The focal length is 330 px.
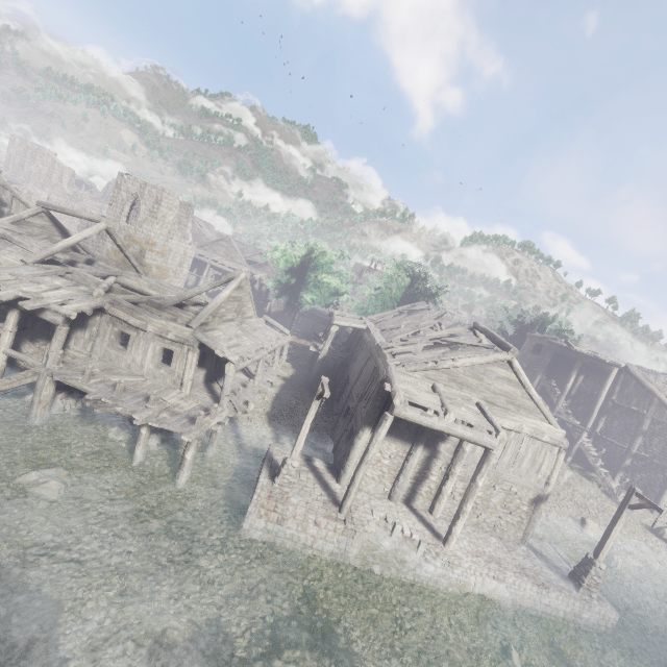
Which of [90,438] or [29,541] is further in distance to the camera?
[90,438]

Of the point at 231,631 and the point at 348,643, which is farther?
the point at 348,643

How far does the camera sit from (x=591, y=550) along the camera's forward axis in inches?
733

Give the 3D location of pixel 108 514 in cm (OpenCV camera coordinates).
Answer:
(-771, 621, 1145)

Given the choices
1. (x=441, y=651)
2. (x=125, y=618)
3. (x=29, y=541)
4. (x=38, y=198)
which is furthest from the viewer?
(x=38, y=198)

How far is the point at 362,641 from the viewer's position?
1016 centimetres

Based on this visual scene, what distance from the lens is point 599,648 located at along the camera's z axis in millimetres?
12867

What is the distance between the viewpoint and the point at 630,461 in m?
25.1

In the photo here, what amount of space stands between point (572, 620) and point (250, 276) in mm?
42158

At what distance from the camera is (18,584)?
8562 millimetres

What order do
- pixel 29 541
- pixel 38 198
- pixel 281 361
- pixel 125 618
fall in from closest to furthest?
1. pixel 125 618
2. pixel 29 541
3. pixel 281 361
4. pixel 38 198

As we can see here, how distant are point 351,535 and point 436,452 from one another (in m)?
5.37

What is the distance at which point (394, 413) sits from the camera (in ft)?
42.0

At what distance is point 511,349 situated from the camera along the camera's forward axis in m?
14.4

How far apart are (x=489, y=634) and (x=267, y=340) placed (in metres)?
17.1

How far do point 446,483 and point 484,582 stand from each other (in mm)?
3778

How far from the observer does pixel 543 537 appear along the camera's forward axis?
18.5m

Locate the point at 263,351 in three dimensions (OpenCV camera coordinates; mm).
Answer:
(-4166, 1080, 19750)

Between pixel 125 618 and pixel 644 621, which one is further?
pixel 644 621

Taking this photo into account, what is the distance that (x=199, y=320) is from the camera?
16.1 meters

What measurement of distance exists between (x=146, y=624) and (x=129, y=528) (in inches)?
132

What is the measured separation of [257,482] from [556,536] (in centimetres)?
1751

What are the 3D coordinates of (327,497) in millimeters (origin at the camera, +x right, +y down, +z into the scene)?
(-240, 6887, 13992)
